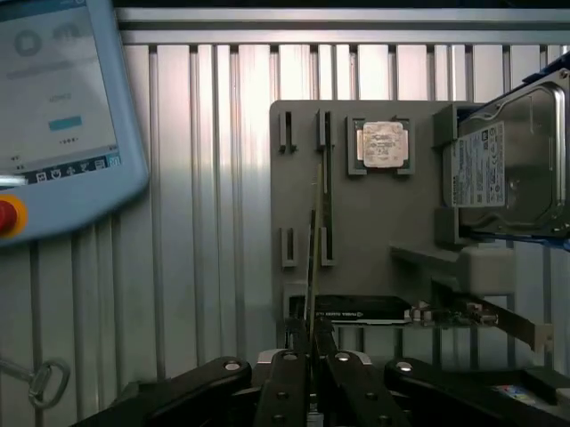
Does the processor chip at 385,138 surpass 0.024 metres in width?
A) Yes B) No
A
